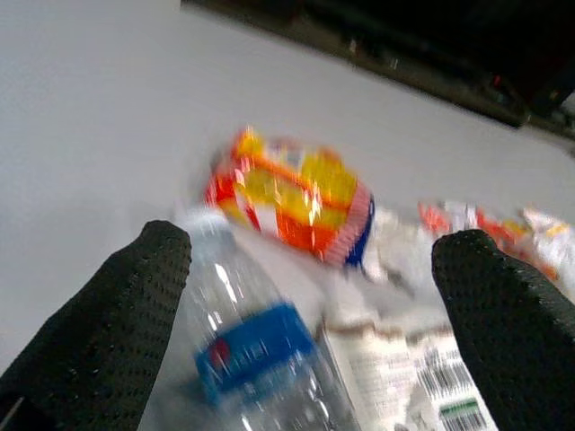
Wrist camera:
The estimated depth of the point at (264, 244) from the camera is 26 centimeters.
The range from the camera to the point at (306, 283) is 25 centimeters.
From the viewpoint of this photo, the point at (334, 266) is 27 centimeters away.
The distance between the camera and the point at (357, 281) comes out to 27 centimeters.
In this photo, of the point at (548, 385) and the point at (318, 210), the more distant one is the point at (318, 210).
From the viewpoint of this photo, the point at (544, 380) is 6 centimeters away.
